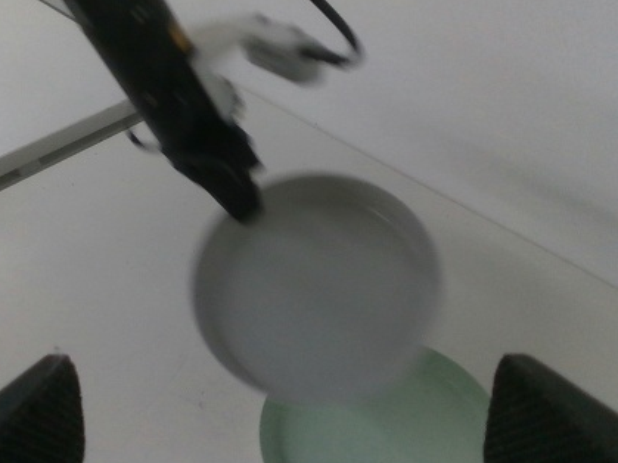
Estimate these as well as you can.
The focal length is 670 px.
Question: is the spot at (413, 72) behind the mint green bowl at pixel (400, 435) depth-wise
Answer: yes

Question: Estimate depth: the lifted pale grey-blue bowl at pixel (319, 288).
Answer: About 43.9 centimetres from the camera.

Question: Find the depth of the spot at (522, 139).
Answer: I'd estimate 61.6 centimetres.

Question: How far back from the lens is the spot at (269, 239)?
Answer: Maybe 44.7 centimetres.

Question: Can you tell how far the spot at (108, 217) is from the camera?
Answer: 69.5 centimetres, roughly.

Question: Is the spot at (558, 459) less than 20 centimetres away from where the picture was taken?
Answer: yes

